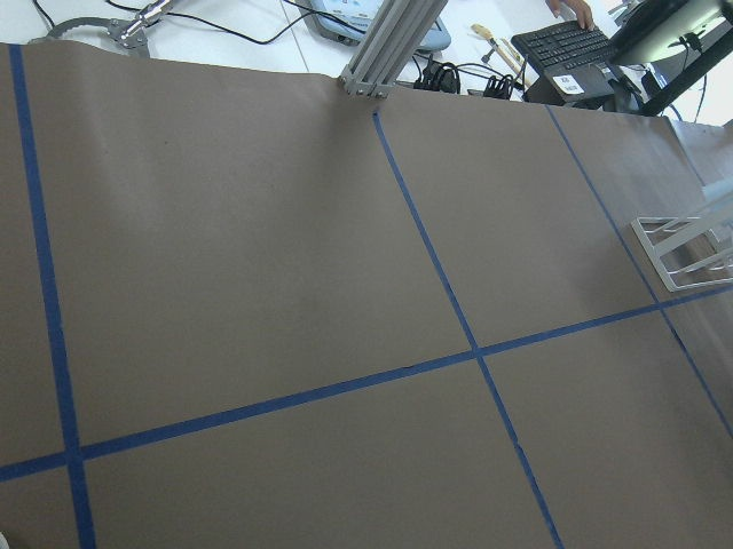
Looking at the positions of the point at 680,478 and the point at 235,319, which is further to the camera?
the point at 680,478

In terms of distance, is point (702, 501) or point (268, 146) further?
point (702, 501)

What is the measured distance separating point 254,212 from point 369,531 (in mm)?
320

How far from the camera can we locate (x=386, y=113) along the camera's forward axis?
2.369 feet

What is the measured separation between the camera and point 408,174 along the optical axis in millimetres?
685

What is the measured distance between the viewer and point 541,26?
4.433 ft

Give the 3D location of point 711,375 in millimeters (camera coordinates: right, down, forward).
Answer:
(514, 147, 791)

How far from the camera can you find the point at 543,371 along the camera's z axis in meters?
0.632

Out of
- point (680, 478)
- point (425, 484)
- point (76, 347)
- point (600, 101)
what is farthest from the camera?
point (600, 101)

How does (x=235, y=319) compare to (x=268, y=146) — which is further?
(x=268, y=146)

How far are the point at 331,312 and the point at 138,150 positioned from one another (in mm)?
246

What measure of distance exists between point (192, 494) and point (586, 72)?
1.190m

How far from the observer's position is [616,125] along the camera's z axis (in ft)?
3.435

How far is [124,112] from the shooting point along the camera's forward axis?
52.8 cm

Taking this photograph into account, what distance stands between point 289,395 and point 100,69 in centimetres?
38.1

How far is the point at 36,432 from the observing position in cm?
37.2

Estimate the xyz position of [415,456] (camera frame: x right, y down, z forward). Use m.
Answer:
(0.045, 0.169, 0.500)

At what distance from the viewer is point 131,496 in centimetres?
38.0

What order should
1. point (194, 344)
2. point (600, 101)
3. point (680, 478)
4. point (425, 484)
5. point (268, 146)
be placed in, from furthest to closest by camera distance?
1. point (600, 101)
2. point (680, 478)
3. point (268, 146)
4. point (425, 484)
5. point (194, 344)

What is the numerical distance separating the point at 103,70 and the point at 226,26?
325mm

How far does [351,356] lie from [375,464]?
103 millimetres

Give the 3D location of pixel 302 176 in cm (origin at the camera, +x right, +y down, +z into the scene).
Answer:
(-7.2, -11.4, 59.9)

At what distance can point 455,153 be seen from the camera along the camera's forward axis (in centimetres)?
75.4
